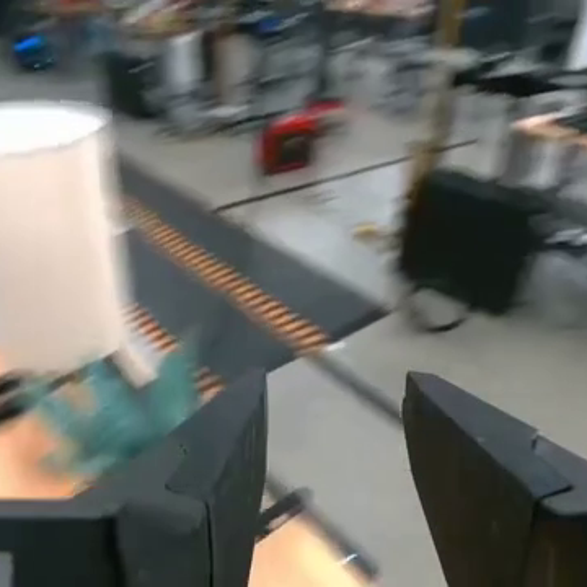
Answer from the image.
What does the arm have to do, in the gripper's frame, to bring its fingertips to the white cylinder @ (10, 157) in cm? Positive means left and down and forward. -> [25, -1, 36]
